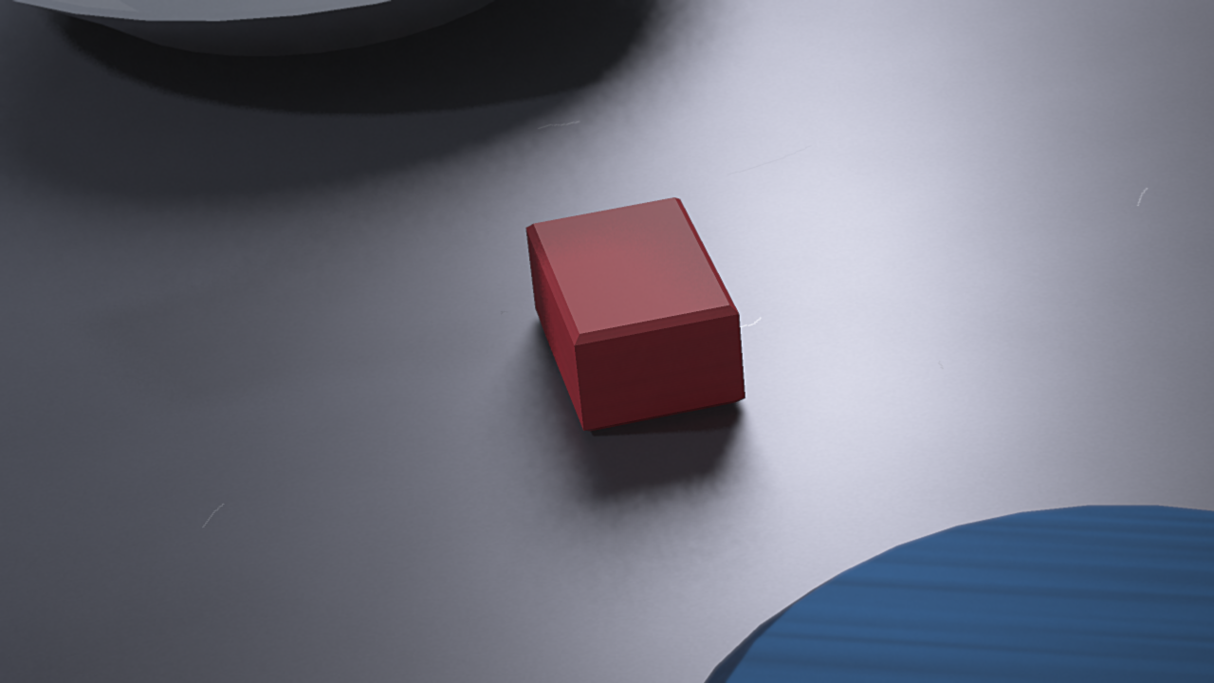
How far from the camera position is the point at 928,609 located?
0.792 feet

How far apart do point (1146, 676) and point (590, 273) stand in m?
0.246

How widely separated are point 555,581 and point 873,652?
0.198 m

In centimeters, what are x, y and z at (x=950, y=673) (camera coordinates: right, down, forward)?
(2.7, 2.6, 23.4)

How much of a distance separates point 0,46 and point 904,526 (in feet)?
0.827

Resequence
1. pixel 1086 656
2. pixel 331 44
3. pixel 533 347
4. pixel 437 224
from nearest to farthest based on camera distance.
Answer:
pixel 1086 656 < pixel 533 347 < pixel 437 224 < pixel 331 44

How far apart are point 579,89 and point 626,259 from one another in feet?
0.322

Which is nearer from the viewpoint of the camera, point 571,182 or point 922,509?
point 922,509

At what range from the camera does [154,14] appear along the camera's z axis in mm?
553

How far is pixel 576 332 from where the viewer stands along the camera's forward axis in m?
0.457

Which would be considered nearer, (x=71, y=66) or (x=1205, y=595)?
(x=1205, y=595)

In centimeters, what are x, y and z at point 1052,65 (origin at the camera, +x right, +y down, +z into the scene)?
(8.4, -5.2, 55.7)

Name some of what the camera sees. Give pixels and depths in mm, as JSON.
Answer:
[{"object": "block", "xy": [635, 314], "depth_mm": 460}]

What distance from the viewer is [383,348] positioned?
1.615 feet

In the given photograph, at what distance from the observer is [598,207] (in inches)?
20.72

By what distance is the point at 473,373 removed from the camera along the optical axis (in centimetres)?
48.3

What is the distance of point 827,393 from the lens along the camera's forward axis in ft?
1.540

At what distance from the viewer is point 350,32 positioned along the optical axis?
576 mm
